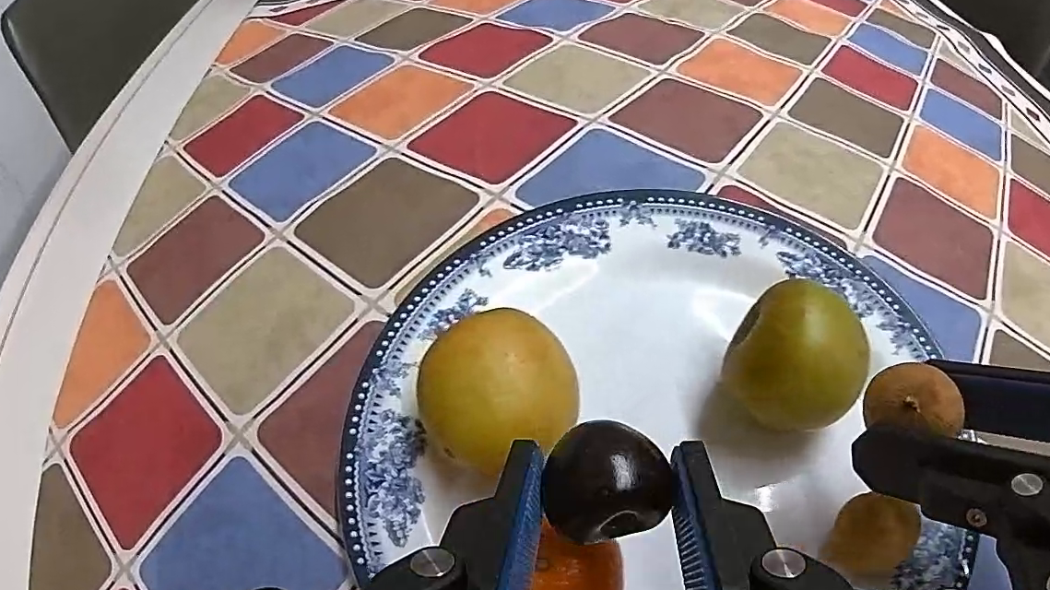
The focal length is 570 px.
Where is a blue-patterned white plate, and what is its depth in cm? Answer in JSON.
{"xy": [613, 261], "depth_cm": 22.3}
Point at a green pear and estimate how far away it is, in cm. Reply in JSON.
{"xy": [796, 355], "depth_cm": 15.8}
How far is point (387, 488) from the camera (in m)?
0.160
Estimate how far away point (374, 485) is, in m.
0.159
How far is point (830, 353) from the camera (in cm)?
15.9
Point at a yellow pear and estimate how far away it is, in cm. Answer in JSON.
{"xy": [496, 391], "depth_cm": 14.7}
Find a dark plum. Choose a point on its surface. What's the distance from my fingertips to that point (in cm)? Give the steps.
Where the fingertips would meet: pixel (605, 462), depth ≈ 13.1 cm
Dark plum: pixel (608, 493), depth ≈ 10.8 cm
Ahead = object depth - fingertip depth = 10.8 - 13.1 = -2.3 cm
Right of the fingertips ≈ 0.1 cm
Down from the fingertips ≈ 0.0 cm
Straight-line distance = √(ahead² + right² + down²) = √((-2.3)² + 0.1² + 0.0²) = 2.3 cm
